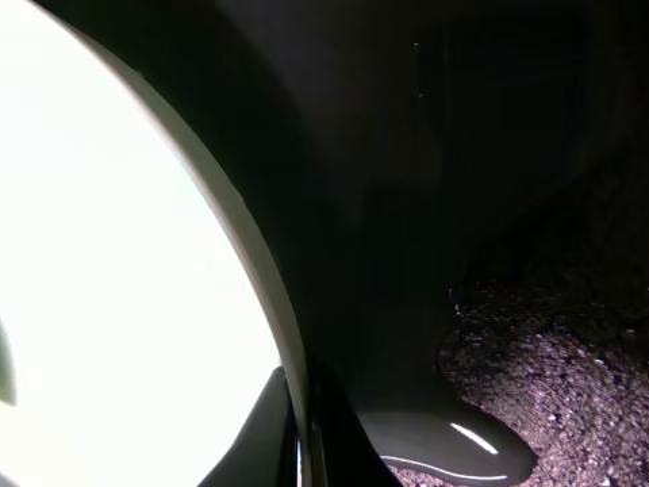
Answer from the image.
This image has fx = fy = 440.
Judging by eye, the black tray floor at (463,447) is 0.092 metres from the camera.
The Euclidean distance from the point at (498,88) to the black tray floor at (463,447) measures 0.069 metres.
Judging by eye, the point at (253,198) is 0.087 metres from the camera.
Comparing the point at (179,184) with the point at (610,180), the object at greater depth is the point at (179,184).
From the camera's viewpoint, the farther of the point at (70,349) and the point at (249,135) is the point at (70,349).
